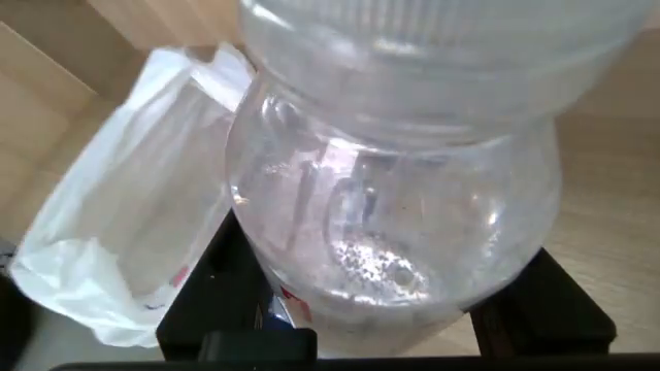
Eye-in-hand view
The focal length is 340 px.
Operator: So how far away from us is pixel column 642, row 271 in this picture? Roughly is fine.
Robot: Approximately 24 cm.
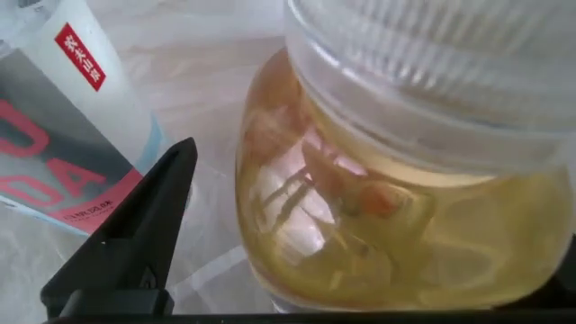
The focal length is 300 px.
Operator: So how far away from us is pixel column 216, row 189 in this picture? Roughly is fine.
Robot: Approximately 20 cm.
